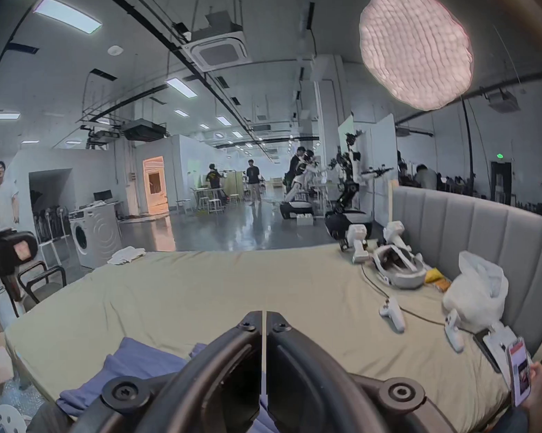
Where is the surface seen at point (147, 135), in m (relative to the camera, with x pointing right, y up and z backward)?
(-4.528, 3.090, -5.976)

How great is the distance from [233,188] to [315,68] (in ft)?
16.241

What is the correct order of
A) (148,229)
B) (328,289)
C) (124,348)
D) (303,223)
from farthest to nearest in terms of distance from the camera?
(148,229), (303,223), (328,289), (124,348)

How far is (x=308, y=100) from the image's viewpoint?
6.645 meters

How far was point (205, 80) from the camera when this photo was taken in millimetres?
3985

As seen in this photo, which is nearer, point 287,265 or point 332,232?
point 287,265

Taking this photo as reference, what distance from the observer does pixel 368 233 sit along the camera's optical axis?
8.722ft

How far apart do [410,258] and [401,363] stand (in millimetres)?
546

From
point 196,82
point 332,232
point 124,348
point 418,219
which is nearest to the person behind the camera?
point 124,348

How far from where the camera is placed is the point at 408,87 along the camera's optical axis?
35.88 inches

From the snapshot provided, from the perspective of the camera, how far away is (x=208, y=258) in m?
1.103

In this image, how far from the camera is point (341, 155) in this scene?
280.1 cm

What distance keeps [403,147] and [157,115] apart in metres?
11.232

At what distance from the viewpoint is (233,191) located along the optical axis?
284.93 inches

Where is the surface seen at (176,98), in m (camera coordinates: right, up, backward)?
(-3.656, 4.701, -6.274)

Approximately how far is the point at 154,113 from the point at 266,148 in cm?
487.3

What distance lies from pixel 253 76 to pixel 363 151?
5339 mm

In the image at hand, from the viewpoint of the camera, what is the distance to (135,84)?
4842mm

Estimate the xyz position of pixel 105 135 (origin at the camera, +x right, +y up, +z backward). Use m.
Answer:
(-5.895, 3.051, -5.032)

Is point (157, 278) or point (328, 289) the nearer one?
point (328, 289)

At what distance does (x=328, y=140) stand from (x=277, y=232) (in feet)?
12.897

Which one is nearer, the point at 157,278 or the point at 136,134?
the point at 157,278

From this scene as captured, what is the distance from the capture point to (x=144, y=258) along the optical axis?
1.116m
